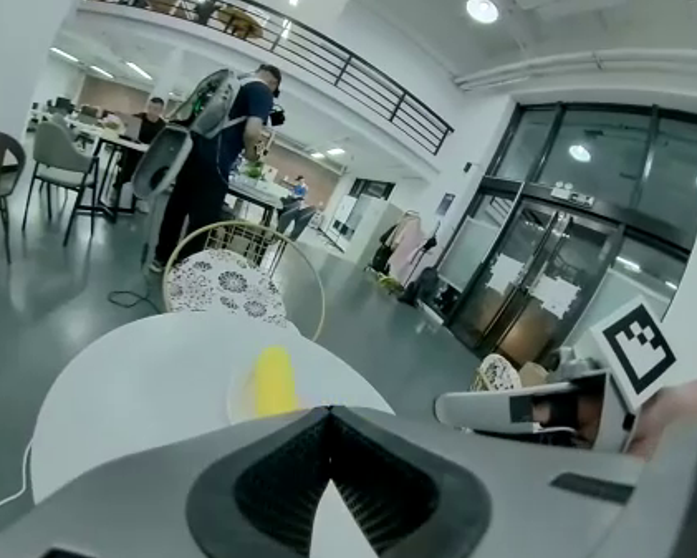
<question>How much more distant from the viewpoint is the spot at <346, 282> than the corn at <273, 380>? (Unit: metres) Return JSON.</question>
<answer>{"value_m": 3.72}</answer>
<question>The spot at <523, 265> is how far from the camera? (Unit: metres) Return JSON.</question>
<answer>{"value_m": 3.41}</answer>
<question>please estimate depth for the spot at <351, 485>
(Unit: metres) Return JSON.</question>
<answer>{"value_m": 0.09}</answer>
<question>Camera distance of the spot at <328, 58>? (Unit: metres) Return JSON.</question>
<answer>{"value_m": 3.72}</answer>
<question>Now determine: the spot at <522, 105> or the spot at <101, 234>, which is farther from the camera? Return JSON.</question>
<answer>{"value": "spot at <522, 105>"}</answer>
<question>Tell me the distance between the camera and the spot at <396, 315>. (Unit: metres) Return JSON.</question>
<answer>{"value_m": 3.69}</answer>
<question>Please determine how far apart the spot at <523, 265> and the corn at <273, 380> are. (Unit: metres) Return JSON.</question>
<answer>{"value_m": 4.16}</answer>
